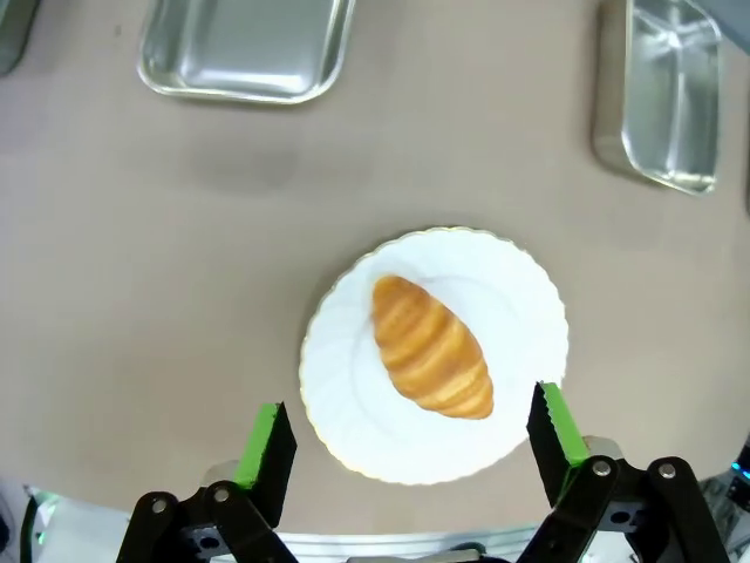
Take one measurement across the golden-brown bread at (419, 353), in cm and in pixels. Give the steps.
Actual size: about 6.6 cm
Endpoints: (386, 369), (469, 330)
Size in the image = sqrt((469 - 386)^2 + (369 - 330)^2) = 92 px
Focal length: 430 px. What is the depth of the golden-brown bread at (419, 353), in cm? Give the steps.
Depth = focal length * actual size / size in the image = 430 * 6.6 / 92 = 30.8 cm
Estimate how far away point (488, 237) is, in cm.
30.8
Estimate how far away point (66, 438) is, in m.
0.305
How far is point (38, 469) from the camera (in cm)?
30.7
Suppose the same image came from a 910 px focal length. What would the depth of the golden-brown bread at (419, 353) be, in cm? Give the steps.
Depth = focal length * actual size / size in the image = 910 * 6.6 / 92 = 65.3 cm
